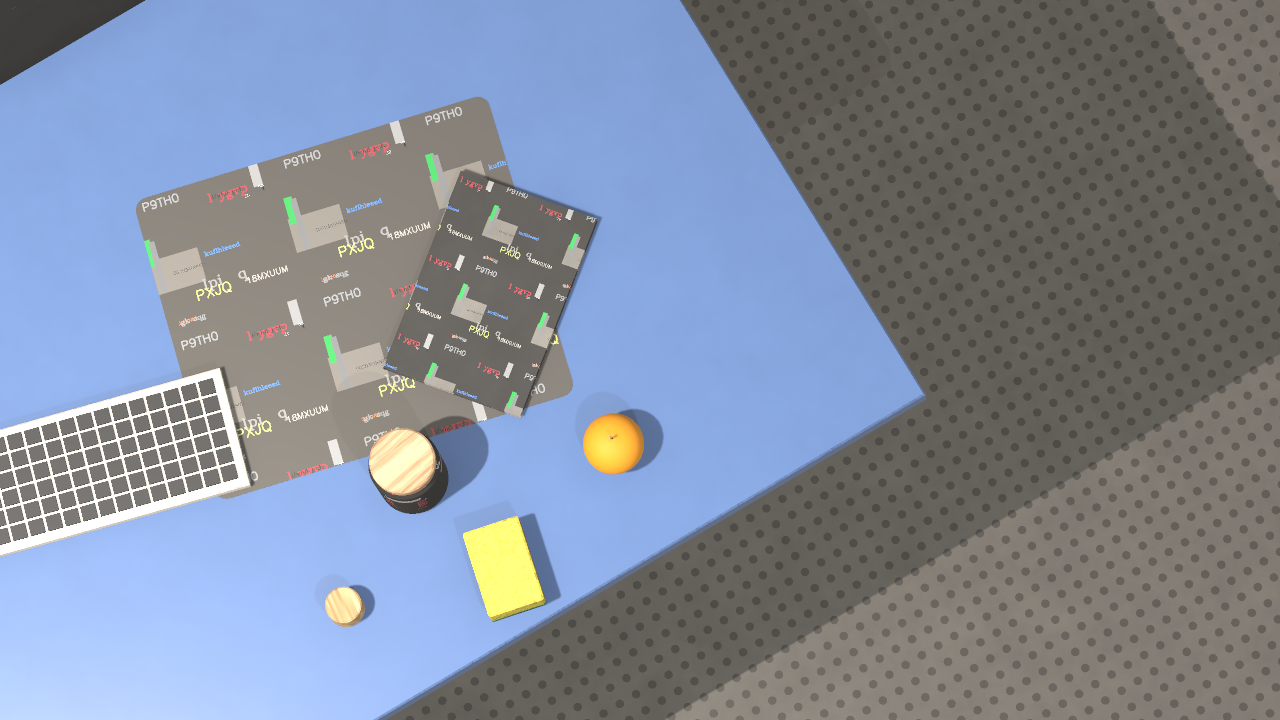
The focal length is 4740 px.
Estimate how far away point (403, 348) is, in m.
4.974
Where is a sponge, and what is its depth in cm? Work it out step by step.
Position in the image: (504, 569)
Edge pixels: (490, 524), (518, 613)
Size in the image = √((518 − 490)² + (613 − 524)²) = 93 px
Physical size ≈ 9.8 cm
Distance from the camera = focal length × physical size ÷ size in the image = 4740 × 9.8 ÷ 93 = 499.5 cm
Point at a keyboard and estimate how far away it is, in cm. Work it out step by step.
Position in the image: (118, 461)
Edge pixels: (93, 403), (126, 520)
Size in the image = √((126 − 93)² + (520 − 403)²) = 122 px
Physical size ≈ 13.0 cm
Distance from the camera = focal length × physical size ÷ size in the image = 4740 × 13.0 ÷ 122 = 505.1 cm
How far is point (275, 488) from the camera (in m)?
4.962
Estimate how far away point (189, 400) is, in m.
4.973
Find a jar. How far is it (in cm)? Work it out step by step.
Position in the image: (408, 471)
Edge pixels: (378, 490), (437, 451)
Size in the image = √((437 − 378)² + (490 − 451)²) = 71 px
Physical size ≈ 7.2 cm
Distance from the camera = focal length × physical size ÷ size in the image = 4740 × 7.2 ÷ 71 = 480.7 cm
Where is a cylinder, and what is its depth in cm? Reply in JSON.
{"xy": [344, 606], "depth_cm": 490.0}
